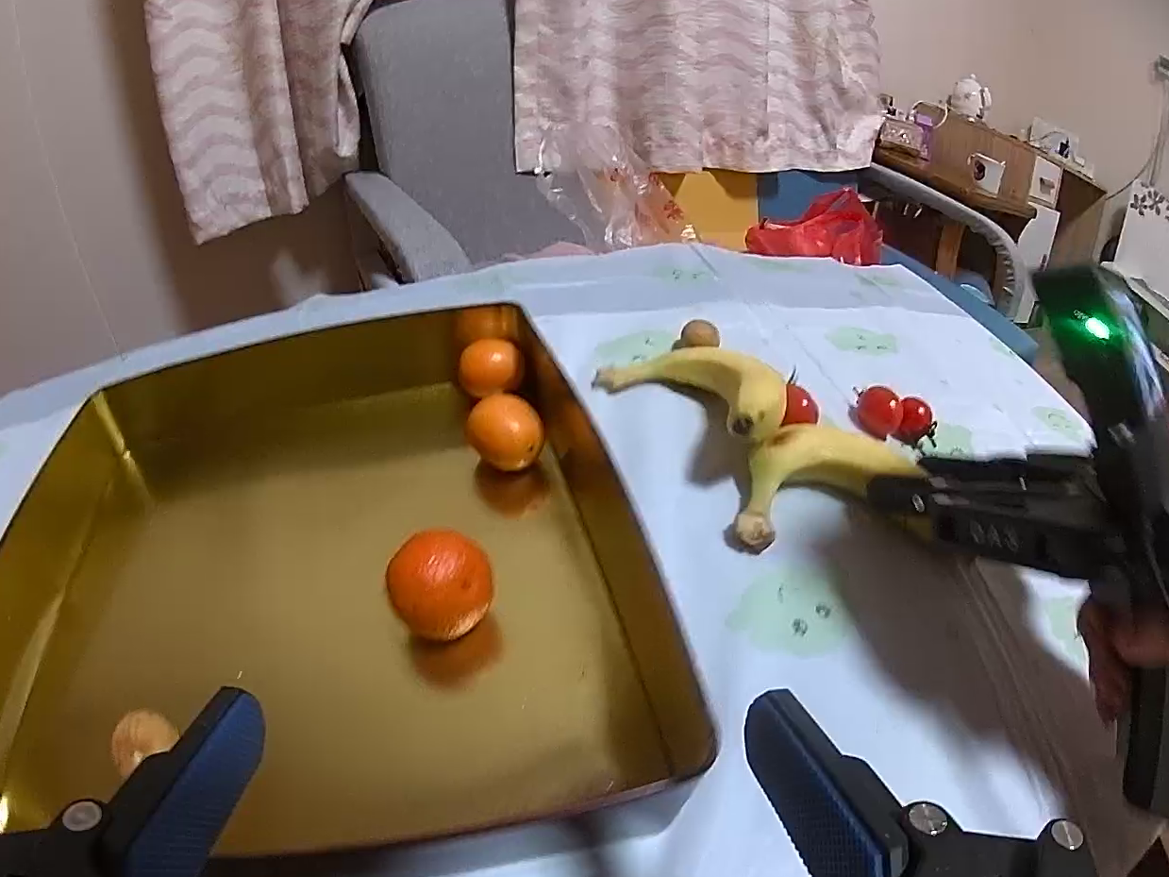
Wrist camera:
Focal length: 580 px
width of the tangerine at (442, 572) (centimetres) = 4
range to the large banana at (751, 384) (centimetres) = 27
